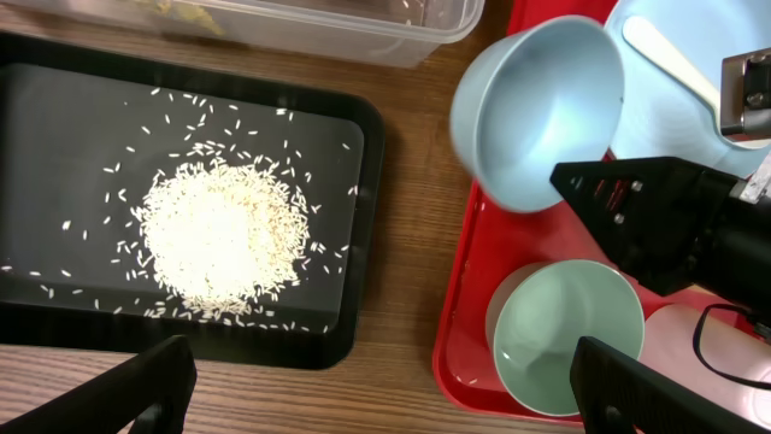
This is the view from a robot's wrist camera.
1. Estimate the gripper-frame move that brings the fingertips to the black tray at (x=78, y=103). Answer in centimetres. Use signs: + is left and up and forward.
[20.9, 2.7, 20.0]
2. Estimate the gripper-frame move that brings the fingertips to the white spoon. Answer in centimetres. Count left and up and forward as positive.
[-21.1, 6.4, 27.5]
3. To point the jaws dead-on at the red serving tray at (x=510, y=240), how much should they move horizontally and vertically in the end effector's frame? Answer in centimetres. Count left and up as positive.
[-10.2, -8.4]
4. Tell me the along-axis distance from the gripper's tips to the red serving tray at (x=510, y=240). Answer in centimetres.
20.8
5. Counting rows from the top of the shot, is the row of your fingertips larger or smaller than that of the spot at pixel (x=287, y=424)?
smaller
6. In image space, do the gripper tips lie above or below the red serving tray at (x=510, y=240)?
below
